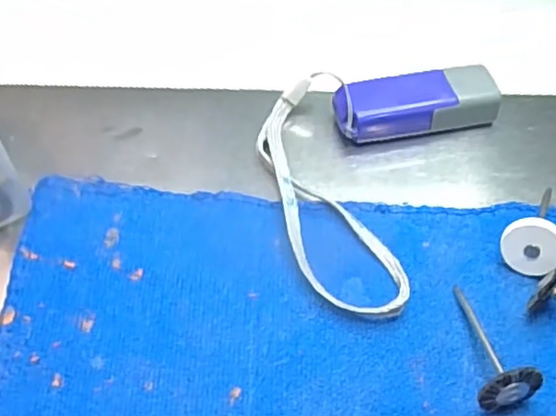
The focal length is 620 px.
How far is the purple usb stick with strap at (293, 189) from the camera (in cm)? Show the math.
Endpoints: (401, 76), (401, 311)
Physical span ≈ 8.3 cm
Span in the image = 311 - 76 = 235 px
Distance from the camera = focal length · physical span / span in the image = 620 · 8.3 / 235 = 21.9 cm
